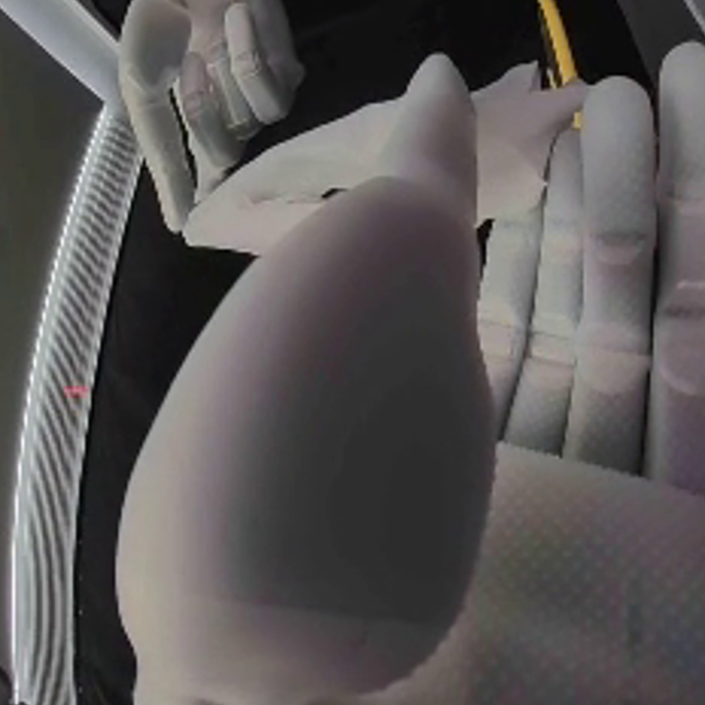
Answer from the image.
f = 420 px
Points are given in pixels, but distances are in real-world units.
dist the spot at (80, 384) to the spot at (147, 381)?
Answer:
30.3cm
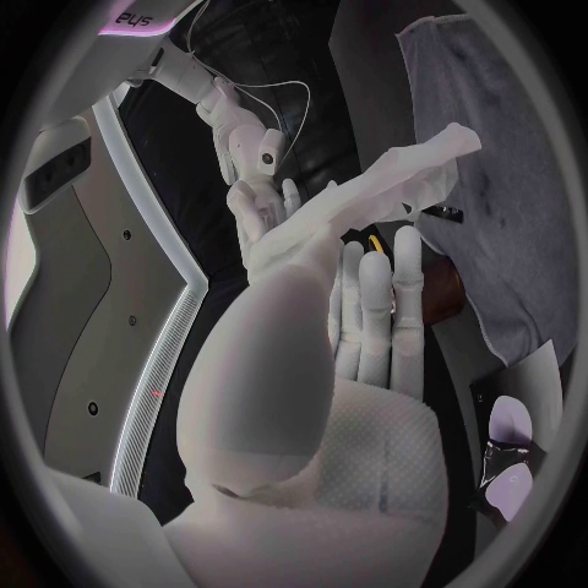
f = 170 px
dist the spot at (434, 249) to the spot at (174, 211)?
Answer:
160.1cm
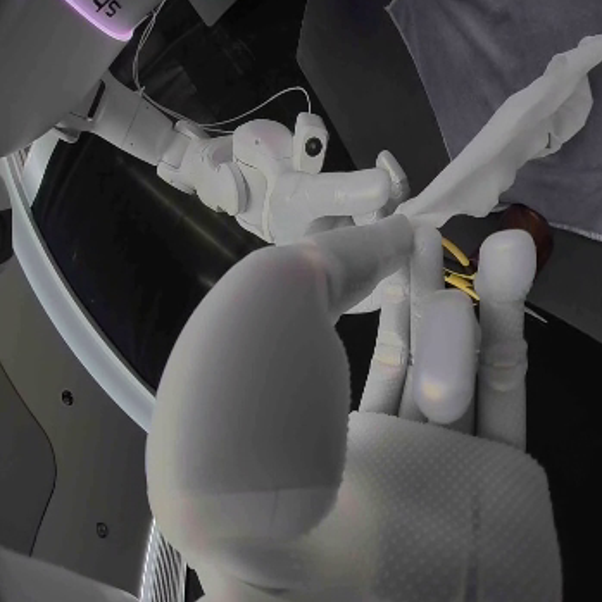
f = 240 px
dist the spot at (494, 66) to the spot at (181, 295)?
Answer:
123.2cm
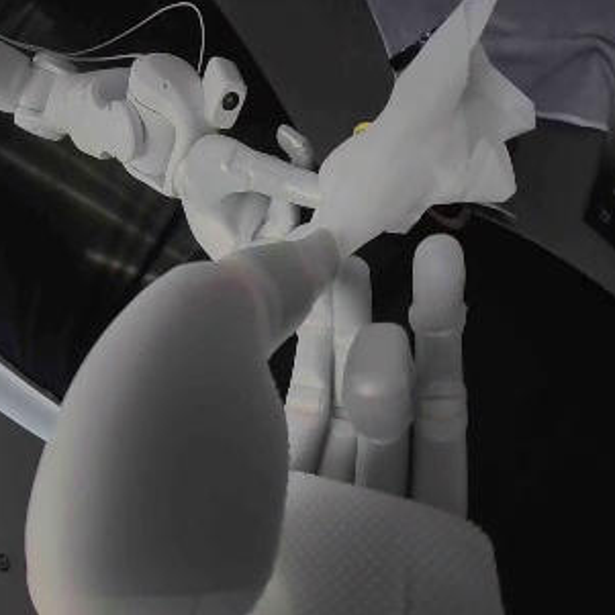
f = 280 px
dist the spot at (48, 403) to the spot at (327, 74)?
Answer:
150.8cm
